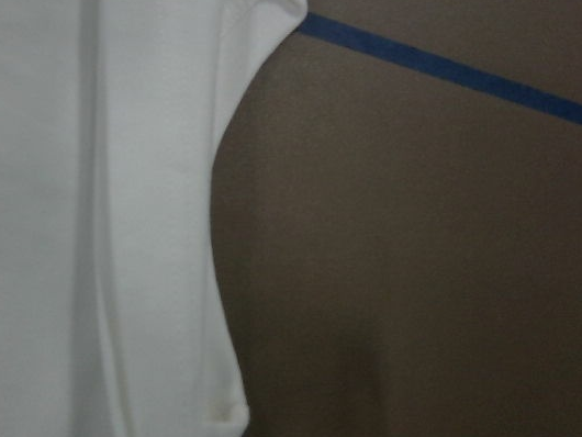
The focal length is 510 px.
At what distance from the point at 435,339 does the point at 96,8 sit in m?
0.166

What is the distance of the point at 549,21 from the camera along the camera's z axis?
24.4 centimetres

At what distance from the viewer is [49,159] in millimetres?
153

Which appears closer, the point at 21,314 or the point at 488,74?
the point at 21,314

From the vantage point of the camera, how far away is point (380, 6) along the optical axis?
0.211 m

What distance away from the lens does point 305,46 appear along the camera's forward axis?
0.639ft

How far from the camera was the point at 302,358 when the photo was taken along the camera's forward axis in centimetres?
17.1

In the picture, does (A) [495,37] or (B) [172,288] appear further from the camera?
(A) [495,37]

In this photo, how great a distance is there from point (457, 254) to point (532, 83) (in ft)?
0.302

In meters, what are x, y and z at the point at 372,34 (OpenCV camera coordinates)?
(0.033, -0.075, 0.207)

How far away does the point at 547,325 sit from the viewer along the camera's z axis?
0.209 m

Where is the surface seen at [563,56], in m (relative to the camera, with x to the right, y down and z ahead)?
(0.128, -0.076, 0.243)

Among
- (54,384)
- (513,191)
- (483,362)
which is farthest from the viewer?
(513,191)

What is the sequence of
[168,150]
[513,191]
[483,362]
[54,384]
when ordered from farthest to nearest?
[513,191] > [483,362] > [168,150] > [54,384]

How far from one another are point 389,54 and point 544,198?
9.0 cm

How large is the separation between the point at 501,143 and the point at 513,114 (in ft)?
0.053

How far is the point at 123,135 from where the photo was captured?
160 mm

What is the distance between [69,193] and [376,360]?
0.382 ft

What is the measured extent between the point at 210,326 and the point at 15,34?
0.365 feet

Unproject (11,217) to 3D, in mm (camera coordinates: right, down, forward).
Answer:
(-82, 0, 146)

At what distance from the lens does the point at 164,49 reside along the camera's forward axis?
0.555ft

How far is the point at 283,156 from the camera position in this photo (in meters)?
0.183

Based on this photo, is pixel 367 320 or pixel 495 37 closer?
pixel 367 320
